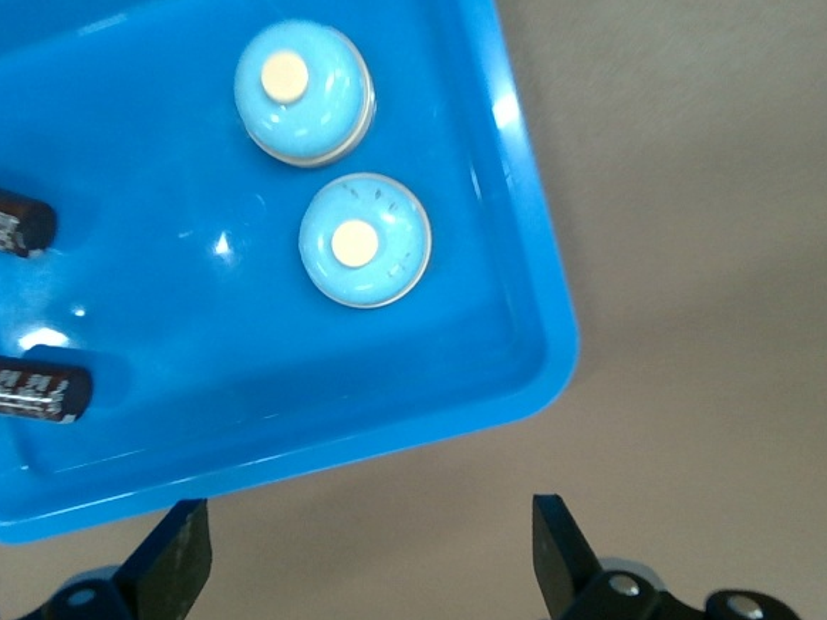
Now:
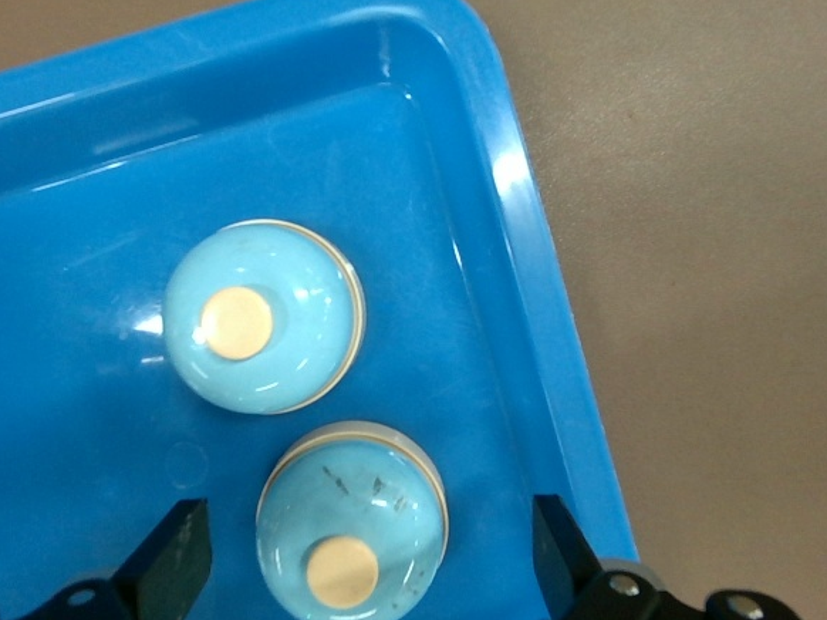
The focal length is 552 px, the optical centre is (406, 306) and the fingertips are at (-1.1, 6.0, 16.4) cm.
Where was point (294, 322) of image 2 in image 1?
[322, 85]
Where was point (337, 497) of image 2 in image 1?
[352, 199]
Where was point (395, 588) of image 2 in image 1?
[390, 261]
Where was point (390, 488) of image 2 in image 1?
[386, 197]
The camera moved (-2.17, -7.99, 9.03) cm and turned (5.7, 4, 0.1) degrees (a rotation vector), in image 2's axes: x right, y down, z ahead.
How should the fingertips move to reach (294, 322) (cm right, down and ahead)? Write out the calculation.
In image 1: (322, 85)
Lens distortion: small
With the camera's turn undone = (322, 85) rotated by (-5.7, -4, -0.1) degrees = (285, 144)
Shift in y = 144 - 322 = -178 px
Pixels from centre = 144 - 306 = -162 px
Depth = (focal length * move down - pixels from centre * move ahead) / shift = (552 * (-7.99) - (-162) * 9.03) / (-178) = (-4410.48 - (-1462.86)) / (-178) = -2947.62 / (-178) = 16.6 cm
Right of the camera = (x - centre x) * depth / focal length = (294 - 406) * 16.6 / 552 = -3.4 cm
Down from the camera = (y - centre y) * depth / focal length = (322 - 306) * 16.6 / 552 = 0.5 cm
Offset = (right, down, depth) - fingertips = (-3.4, 0.5, 16.6) - (-1.1, 6.0, 16.4) = (-2.3, -5.5, 0.2) cm
Between the fingers? no
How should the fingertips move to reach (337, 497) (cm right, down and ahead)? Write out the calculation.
In image 1: (352, 199)
Lens distortion: small
With the camera's turn undone = (352, 199) rotated by (-5.7, -4, -0.1) degrees = (314, 255)
Shift in y = 255 - 497 = -242 px
Pixels from centre = 255 - 306 = -51 px
Depth = (focal length * move down - pixels from centre * move ahead) / shift = (552 * (-7.99) - (-51) * 9.03) / (-242) = (-4410.48 - (-460.53)) / (-242) = -3949.95 / (-242) = 16.3 cm
Right of the camera = (x - centre x) * depth / focal length = (337 - 406) * 16.3 / 552 = -2.0 cm
Down from the camera = (y - centre y) * depth / focal length = (497 - 306) * 16.3 / 552 = 5.6 cm
Offset = (right, down, depth) - fingertips = (-2.0, 5.6, 16.3) - (-1.1, 6.0, 16.4) = (-0.9, -0.4, -0.1) cm
Between the fingers? yes
